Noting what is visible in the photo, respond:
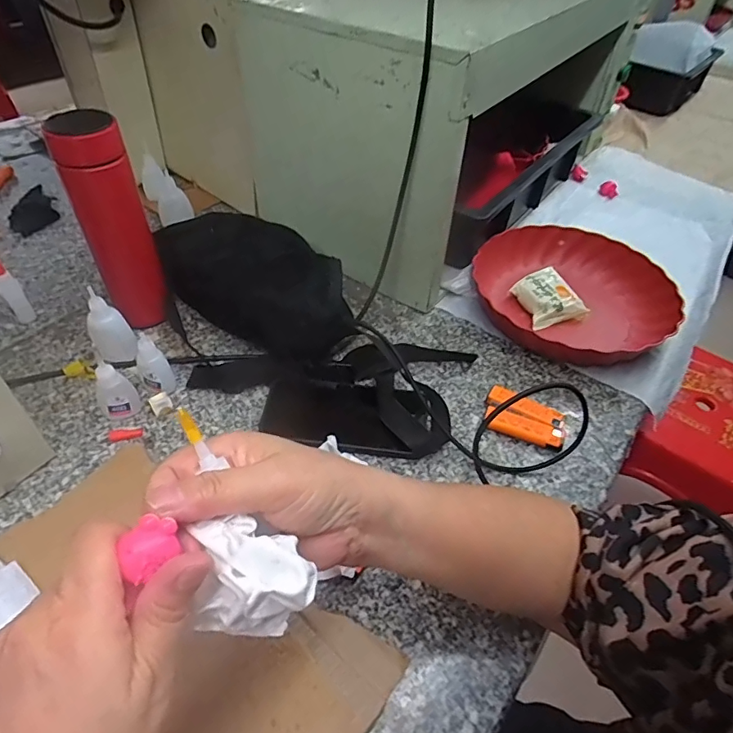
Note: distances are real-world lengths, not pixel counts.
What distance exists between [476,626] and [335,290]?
0.323 m

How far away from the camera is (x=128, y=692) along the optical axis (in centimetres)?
17.8

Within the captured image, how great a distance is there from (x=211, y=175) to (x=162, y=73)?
0.149 meters

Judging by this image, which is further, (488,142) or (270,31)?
(488,142)

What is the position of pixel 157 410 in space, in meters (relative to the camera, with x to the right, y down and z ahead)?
(-0.210, 0.044, 0.501)

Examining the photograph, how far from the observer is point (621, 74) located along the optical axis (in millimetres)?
935

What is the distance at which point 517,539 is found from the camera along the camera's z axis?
1.059ft

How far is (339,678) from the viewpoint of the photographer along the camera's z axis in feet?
1.160

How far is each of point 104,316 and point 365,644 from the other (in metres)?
0.402

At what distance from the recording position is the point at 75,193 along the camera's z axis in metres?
0.480

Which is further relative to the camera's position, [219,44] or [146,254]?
[219,44]

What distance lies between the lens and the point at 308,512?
0.793ft

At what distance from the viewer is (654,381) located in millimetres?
584

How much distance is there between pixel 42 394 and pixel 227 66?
1.508 ft

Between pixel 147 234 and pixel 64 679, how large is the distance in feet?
1.526

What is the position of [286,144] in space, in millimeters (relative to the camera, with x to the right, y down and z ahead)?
(-97, -271, 609)

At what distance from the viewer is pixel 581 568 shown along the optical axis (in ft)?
1.059

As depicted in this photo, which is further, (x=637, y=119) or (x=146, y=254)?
(x=637, y=119)

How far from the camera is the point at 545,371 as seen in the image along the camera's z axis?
0.576 metres

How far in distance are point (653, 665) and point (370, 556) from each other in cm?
16.0

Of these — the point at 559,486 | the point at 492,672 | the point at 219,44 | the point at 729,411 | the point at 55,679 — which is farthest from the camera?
the point at 729,411

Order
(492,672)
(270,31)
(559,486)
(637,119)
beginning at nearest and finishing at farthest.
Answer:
1. (492,672)
2. (559,486)
3. (270,31)
4. (637,119)

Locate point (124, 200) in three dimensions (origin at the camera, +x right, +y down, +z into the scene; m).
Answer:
(-0.243, -0.167, 0.502)
